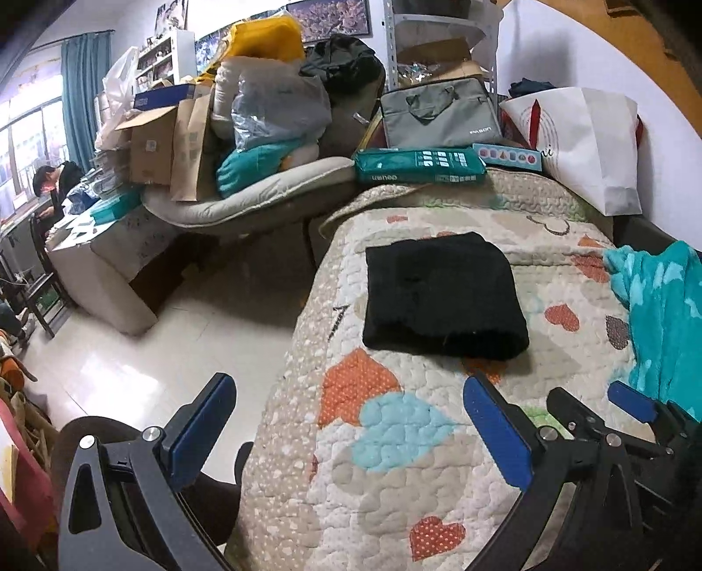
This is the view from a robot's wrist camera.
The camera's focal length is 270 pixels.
(1) I want to know how far the cluttered sofa seen at (x=246, y=198) is from the camera.
Solution: The cluttered sofa seen at (x=246, y=198) sits 0.601 m from the camera.
(2) Point (x=297, y=408) — depth?
Solution: The camera sees point (x=297, y=408) at a depth of 0.274 m.
(3) For this image, is point (x=447, y=205) less than 0.4 m away from the camera?
Solution: Nope
